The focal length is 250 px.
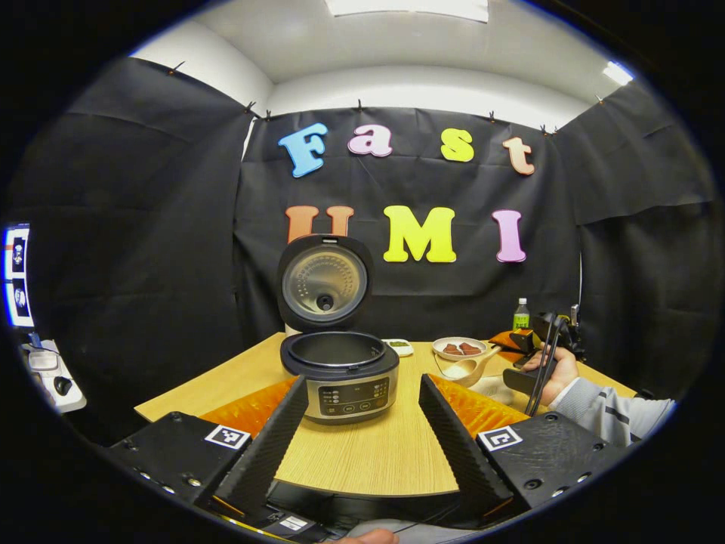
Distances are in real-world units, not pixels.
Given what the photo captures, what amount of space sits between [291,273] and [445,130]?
4.071 ft

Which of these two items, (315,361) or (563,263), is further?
(563,263)

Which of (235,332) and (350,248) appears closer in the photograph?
(350,248)

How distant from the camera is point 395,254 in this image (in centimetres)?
116.2

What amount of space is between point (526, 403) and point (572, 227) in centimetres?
120.2

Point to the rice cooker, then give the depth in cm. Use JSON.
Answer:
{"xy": [343, 372], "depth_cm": 38.9}

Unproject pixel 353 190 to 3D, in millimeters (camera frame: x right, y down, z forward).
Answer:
(-51, -471, 1158)

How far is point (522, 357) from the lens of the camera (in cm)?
36.6

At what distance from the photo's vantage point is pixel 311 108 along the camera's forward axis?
3.705ft

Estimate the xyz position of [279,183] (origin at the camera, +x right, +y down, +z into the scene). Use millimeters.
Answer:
(-436, -524, 1133)

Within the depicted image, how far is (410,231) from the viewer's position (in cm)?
116.3

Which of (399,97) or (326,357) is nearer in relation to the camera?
(326,357)

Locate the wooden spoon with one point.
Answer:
[466, 368]

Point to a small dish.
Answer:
(399, 346)

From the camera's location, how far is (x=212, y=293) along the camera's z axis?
0.988 meters

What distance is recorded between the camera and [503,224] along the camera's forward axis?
1082mm

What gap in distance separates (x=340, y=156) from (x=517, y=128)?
116.2 cm

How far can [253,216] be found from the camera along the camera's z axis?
1105 millimetres

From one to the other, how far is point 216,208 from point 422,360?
3.859ft

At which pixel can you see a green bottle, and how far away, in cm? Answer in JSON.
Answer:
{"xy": [521, 313], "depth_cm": 77.0}

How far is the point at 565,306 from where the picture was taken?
3.210 ft
